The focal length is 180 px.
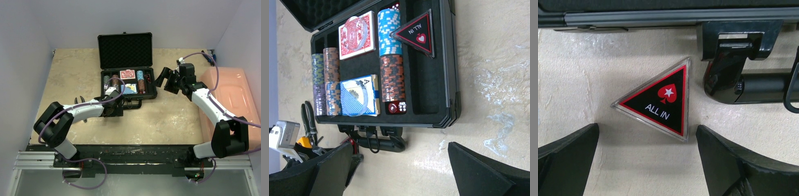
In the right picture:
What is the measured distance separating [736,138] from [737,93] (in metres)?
0.06

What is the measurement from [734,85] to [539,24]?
11.1cm

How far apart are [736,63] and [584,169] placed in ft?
0.38

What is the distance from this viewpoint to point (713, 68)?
10.6cm

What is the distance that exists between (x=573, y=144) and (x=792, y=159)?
18.8 centimetres

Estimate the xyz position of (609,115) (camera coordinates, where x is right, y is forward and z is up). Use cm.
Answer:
(-5.0, 14.5, -1.5)

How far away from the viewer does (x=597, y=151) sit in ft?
0.51

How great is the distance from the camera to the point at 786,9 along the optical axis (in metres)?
0.08

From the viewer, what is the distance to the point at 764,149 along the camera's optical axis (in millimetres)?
166

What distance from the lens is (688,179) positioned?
171mm

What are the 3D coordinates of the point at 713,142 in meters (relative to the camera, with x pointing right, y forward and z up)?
(0.027, 0.110, -0.027)

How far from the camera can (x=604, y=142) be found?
0.15 metres

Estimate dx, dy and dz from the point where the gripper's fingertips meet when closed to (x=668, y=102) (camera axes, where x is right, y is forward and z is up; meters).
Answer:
(0.018, -0.006, 0.021)

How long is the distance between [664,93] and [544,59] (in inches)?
3.80

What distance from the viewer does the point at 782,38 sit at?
5.36 inches

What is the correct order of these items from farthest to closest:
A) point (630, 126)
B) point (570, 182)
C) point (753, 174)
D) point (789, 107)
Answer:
point (630, 126) → point (789, 107) → point (570, 182) → point (753, 174)

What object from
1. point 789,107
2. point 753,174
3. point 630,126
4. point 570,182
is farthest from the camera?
point 630,126

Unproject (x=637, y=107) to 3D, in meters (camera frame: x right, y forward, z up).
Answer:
(-0.025, 0.140, -0.008)

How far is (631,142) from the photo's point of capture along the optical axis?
0.15m

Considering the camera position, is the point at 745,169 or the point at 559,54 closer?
the point at 745,169

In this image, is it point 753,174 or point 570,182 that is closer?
point 753,174

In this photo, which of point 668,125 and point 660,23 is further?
point 668,125

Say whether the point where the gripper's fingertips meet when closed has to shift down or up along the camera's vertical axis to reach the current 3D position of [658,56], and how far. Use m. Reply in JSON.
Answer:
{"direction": "up", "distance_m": 0.057}

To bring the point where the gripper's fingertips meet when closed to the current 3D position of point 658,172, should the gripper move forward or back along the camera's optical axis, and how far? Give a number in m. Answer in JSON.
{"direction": "forward", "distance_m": 0.019}

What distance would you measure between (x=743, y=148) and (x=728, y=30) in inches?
2.40

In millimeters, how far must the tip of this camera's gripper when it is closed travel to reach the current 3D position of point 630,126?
15

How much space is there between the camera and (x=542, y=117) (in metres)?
0.14
